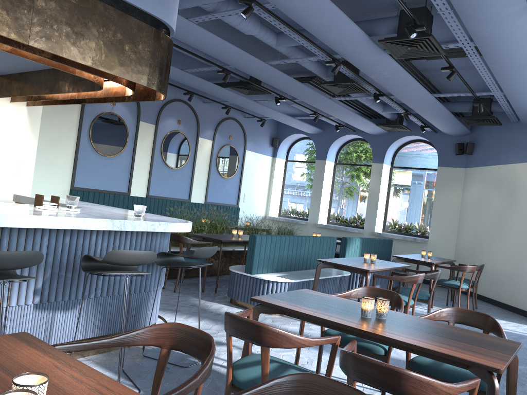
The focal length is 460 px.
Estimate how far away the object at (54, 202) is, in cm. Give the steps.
Opposite edges: (34, 201), (77, 204)
Real span: about 34.3 cm
Apparent span = sqrt((77 - 34)^2 + (204 - 201)^2) = 43 px
Distance = focal length * real span / apparent span = 460 * 34.3 / 43 = 366.9 cm
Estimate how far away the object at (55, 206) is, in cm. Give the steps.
Opposite edges: (35, 206), (80, 210)
Real span: about 35.6 cm
Apparent span = sqrt((80 - 35)^2 + (210 - 206)^2) = 45 px
Distance = focal length * real span / apparent span = 460 * 35.6 / 45 = 363.9 cm
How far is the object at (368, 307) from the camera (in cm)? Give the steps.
Opposite edges: (369, 296), (365, 317)
Real span: about 12.9 cm
Apparent span = sqrt((369 - 365)^2 + (317 - 296)^2) = 21 px
Distance = focal length * real span / apparent span = 460 * 12.9 / 21 = 282.6 cm
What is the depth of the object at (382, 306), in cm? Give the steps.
Opposite edges: (383, 297), (380, 319)
Real span: about 13.1 cm
Apparent span = sqrt((383 - 380)^2 + (319 - 297)^2) = 22 px
Distance = focal length * real span / apparent span = 460 * 13.1 / 22 = 273.9 cm
